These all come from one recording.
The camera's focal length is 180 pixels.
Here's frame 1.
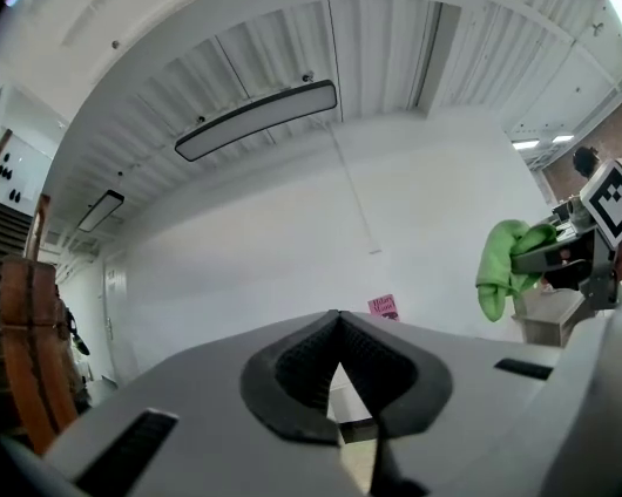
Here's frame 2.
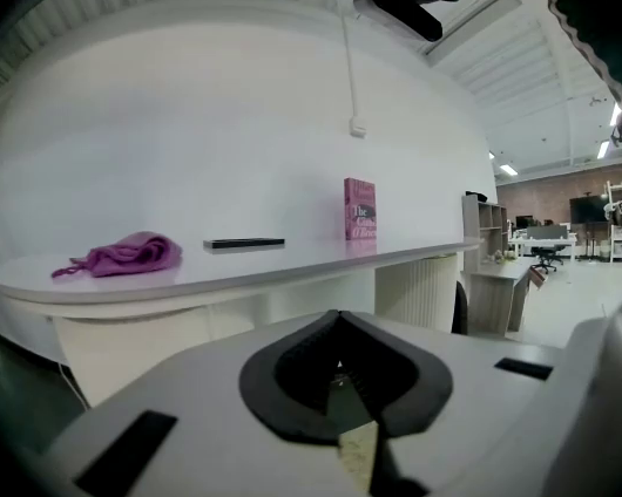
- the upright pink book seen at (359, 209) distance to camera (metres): 0.644
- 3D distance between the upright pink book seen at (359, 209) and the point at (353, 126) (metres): 0.461
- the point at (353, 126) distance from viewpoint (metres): 0.727
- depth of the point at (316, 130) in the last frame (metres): 0.712
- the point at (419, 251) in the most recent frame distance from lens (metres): 0.286
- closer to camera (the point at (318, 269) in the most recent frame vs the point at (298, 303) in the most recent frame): point at (318, 269) in the most recent frame
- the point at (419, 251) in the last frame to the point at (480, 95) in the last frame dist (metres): 2.953
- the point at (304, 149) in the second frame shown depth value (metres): 0.705
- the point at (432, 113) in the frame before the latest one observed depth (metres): 1.174
